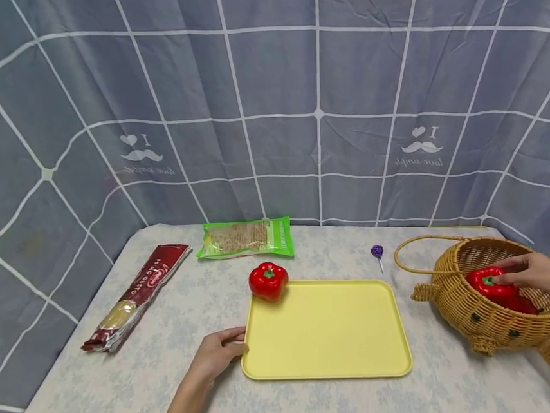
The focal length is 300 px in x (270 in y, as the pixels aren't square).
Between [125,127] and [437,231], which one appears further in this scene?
[437,231]

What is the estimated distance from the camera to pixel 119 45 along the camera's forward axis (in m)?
0.559

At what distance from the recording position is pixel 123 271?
75.3cm

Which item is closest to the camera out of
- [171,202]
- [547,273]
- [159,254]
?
[547,273]

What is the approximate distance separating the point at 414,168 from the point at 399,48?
295mm

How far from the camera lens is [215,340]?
1.744 ft

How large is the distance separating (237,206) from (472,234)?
0.646 metres

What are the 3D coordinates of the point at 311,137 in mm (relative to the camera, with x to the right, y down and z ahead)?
(80, -168, 665)

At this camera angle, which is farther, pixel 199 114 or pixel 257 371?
pixel 199 114

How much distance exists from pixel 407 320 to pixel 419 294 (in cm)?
7.4

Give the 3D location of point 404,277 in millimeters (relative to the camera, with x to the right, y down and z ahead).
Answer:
(305, 187, 681)

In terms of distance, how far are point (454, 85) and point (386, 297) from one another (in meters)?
0.493

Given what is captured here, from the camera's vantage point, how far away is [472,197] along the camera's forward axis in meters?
0.744

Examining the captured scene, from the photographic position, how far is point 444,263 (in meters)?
0.563

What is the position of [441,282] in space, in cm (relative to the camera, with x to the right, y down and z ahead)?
(31.9, 16.2, 54.4)

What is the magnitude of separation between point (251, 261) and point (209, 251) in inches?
4.03

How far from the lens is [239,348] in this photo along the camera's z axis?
20.95 inches

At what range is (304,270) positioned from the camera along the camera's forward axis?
2.349ft

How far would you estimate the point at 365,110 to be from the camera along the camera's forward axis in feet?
1.990

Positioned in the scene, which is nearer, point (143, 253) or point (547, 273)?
point (547, 273)

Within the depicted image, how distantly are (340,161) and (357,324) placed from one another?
1.296 ft

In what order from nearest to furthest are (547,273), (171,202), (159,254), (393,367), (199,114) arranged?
1. (547,273)
2. (393,367)
3. (199,114)
4. (159,254)
5. (171,202)

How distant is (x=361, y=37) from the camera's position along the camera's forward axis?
1.693 feet
